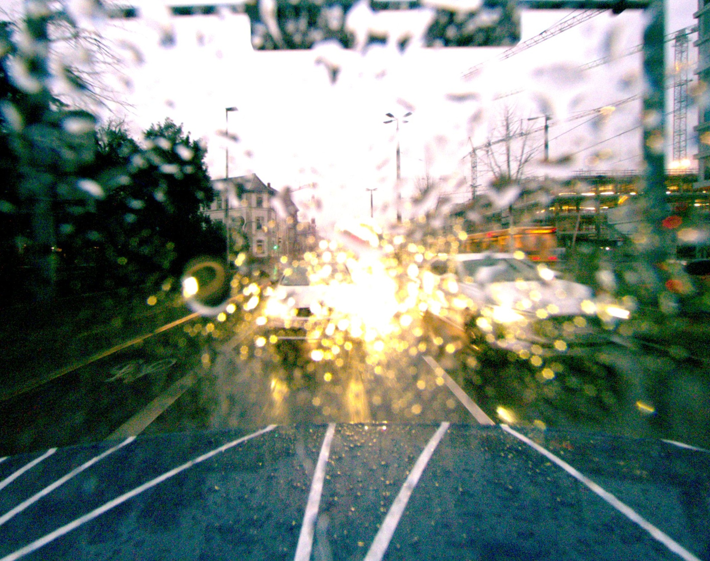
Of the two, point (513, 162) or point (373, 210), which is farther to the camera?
point (373, 210)

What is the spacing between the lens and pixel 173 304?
31.1ft

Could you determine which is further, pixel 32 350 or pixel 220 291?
pixel 220 291

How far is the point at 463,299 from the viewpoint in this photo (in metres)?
5.68

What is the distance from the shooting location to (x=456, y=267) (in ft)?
23.0

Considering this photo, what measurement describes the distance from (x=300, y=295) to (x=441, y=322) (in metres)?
2.75

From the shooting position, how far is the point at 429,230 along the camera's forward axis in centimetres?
2110

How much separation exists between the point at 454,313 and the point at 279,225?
62.9 meters

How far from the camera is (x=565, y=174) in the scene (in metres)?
67.5

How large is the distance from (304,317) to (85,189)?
482cm

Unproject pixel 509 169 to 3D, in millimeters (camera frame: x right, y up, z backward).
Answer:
(5026, 3633, -11038)

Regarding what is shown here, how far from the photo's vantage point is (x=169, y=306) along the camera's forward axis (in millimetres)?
9288

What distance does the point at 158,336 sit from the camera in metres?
6.91

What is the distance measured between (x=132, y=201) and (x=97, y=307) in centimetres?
882

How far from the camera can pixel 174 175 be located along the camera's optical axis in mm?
12224

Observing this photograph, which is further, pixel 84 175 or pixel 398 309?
pixel 398 309

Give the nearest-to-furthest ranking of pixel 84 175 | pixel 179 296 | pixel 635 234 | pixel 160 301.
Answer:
1. pixel 84 175
2. pixel 160 301
3. pixel 179 296
4. pixel 635 234

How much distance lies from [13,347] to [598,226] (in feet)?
278

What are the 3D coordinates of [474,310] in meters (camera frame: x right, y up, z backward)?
(1.86, -0.46, -5.42)

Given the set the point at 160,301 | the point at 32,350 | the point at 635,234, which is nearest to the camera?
the point at 32,350

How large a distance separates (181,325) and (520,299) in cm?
732

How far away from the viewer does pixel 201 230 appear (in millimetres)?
14974

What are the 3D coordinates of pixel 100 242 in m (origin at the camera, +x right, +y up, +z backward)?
(-7.66, 1.15, -9.49)
